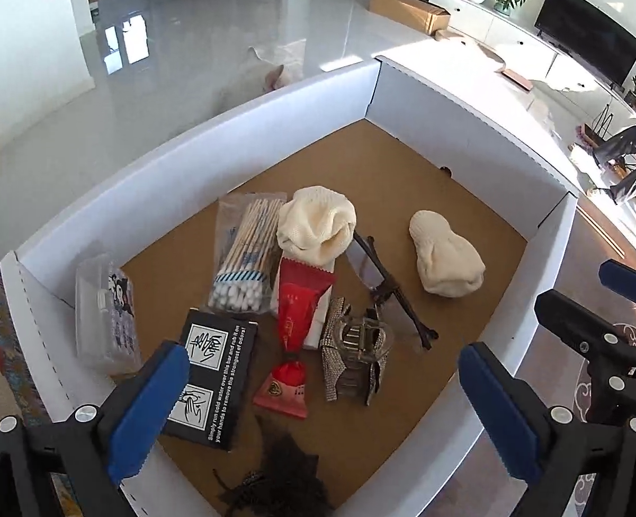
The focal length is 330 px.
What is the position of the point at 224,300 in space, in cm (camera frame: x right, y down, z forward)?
(-6.7, 3.0, 22.5)

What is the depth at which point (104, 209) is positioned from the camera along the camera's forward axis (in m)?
0.216

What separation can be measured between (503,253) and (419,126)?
18.8cm

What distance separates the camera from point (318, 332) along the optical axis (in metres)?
0.248

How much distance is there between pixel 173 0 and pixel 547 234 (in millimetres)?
3707

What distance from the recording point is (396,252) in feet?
1.036

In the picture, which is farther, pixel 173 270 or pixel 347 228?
pixel 173 270

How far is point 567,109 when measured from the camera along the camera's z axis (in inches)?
71.62

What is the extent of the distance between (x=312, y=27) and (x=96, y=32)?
2.009 metres

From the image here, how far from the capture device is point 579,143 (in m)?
1.556

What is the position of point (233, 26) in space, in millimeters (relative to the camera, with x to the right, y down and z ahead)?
(-621, -1688, 1887)

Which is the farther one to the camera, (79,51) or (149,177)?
(79,51)

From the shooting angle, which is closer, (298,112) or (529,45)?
(298,112)

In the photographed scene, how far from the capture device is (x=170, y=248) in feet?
0.946

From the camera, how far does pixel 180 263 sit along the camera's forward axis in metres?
0.282

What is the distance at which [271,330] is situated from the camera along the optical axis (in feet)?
0.845

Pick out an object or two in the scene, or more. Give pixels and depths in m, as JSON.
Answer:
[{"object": "red packet", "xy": [296, 324], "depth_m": 0.210}, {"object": "white box", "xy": [202, 142], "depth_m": 0.253}]

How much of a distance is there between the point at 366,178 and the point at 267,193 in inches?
4.54
